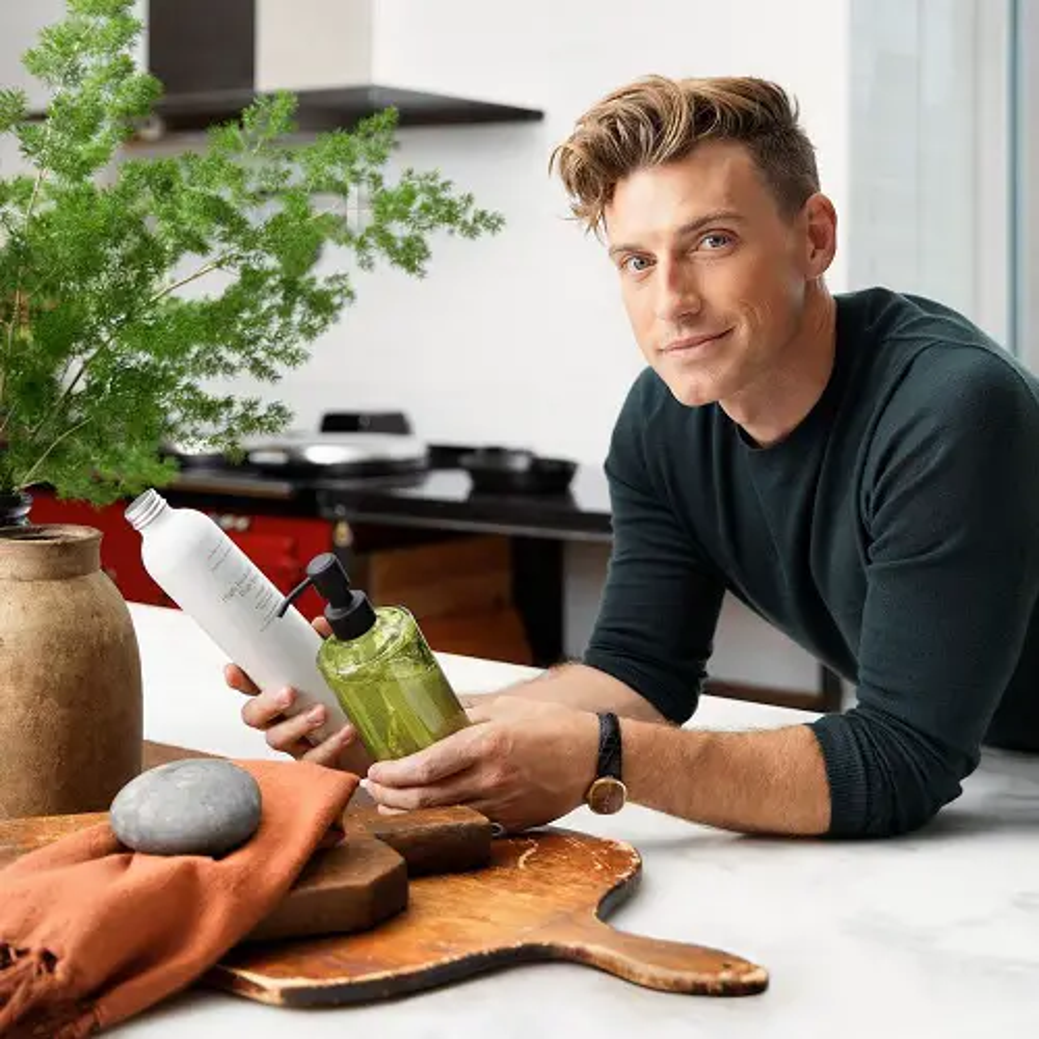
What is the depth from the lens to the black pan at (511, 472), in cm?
359.2
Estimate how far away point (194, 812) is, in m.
1.115
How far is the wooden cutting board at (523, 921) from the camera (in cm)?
110.4
